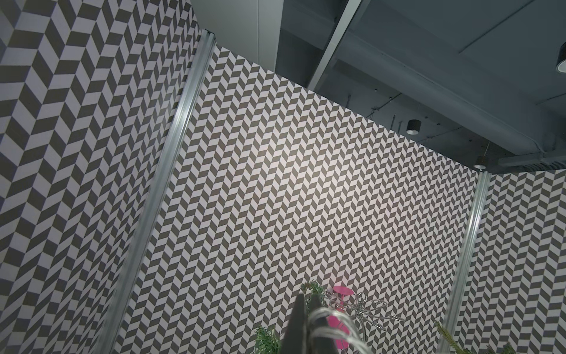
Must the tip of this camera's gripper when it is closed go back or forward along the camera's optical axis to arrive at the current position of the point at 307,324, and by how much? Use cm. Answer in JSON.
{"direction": "back", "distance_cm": 2.4}

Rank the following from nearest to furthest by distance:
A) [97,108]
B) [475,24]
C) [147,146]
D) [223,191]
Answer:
[97,108] → [147,146] → [223,191] → [475,24]

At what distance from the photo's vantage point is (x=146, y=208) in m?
0.585

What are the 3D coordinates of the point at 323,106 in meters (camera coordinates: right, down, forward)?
(0.121, -0.246, 0.704)

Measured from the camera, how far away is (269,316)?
25.59 inches

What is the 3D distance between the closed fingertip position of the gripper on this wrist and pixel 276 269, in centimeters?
60.7

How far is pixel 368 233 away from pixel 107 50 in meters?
0.828

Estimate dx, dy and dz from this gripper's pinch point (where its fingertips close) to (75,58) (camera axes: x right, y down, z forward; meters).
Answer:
(-0.325, -0.224, 0.203)

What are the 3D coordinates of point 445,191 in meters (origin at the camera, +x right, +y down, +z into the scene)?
(0.632, 0.041, 0.805)

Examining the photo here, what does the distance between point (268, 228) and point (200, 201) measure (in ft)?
0.742

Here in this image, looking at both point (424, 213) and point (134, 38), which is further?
point (424, 213)

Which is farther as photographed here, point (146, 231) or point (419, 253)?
point (419, 253)

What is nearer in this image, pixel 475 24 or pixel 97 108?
pixel 97 108

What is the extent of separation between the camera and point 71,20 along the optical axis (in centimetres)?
28.0

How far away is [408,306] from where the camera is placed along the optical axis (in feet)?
2.514

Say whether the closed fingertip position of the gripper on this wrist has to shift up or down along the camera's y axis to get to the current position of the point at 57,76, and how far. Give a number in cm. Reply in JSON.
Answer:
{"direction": "up", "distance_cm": 19.0}

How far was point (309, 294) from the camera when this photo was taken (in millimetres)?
514

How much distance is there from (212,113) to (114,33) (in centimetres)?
29.4

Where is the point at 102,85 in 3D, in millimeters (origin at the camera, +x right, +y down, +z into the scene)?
(-339, -162, 357)

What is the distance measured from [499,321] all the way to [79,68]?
4.239 feet

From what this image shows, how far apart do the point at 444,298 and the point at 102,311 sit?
116.6 centimetres

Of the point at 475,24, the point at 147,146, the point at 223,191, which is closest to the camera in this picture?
the point at 147,146

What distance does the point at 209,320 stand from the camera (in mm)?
607

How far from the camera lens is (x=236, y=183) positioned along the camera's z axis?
63.8 centimetres

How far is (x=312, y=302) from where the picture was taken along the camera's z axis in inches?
3.31

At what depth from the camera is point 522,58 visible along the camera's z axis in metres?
1.676

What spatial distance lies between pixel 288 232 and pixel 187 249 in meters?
0.316
